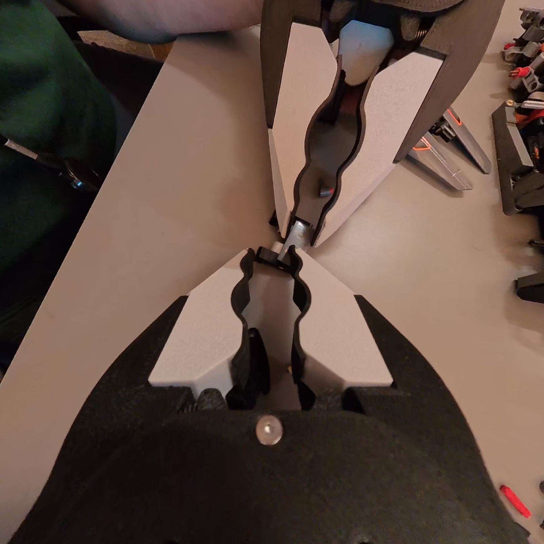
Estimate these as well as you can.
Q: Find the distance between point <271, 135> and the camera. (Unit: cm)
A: 12 cm.
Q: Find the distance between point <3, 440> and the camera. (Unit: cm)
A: 14 cm.
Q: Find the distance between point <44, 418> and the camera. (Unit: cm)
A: 14 cm.
